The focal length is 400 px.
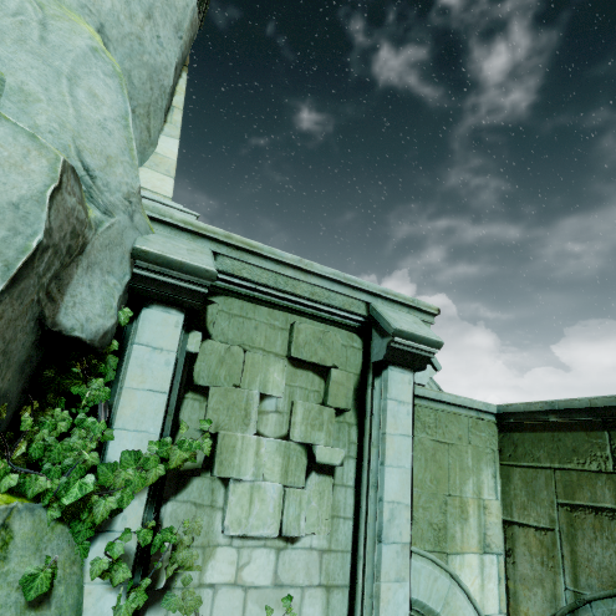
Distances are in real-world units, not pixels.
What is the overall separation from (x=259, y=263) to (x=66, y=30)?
3.18 metres

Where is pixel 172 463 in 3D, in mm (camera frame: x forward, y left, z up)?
(3999, 1432, -1645)

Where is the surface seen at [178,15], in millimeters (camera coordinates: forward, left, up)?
(6104, 1945, 4314)

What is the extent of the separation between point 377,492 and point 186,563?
2.56 m

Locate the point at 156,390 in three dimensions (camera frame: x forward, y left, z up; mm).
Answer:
(4175, 1657, -904)

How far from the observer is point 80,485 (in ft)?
11.1

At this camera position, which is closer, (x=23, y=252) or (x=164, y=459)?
(x=23, y=252)

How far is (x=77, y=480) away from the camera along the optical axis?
3.43 metres

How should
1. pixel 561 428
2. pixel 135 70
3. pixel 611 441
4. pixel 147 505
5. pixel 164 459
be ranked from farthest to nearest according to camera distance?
pixel 561 428 → pixel 611 441 → pixel 135 70 → pixel 164 459 → pixel 147 505

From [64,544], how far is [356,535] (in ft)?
11.6

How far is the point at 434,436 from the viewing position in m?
6.84

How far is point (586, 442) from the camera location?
6316 millimetres

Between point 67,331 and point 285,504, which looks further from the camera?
point 285,504

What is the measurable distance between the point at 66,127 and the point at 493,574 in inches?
342

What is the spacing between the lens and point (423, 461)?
21.5ft

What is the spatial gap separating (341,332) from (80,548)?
4190 mm

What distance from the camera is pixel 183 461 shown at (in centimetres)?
416

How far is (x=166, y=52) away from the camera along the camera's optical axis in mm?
5814

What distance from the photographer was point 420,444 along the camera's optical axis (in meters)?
6.62

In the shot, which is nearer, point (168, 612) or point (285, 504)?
point (168, 612)

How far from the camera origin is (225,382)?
4.94 metres

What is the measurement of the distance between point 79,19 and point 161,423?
4597 mm

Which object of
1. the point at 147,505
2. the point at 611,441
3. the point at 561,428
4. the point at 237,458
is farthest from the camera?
the point at 561,428
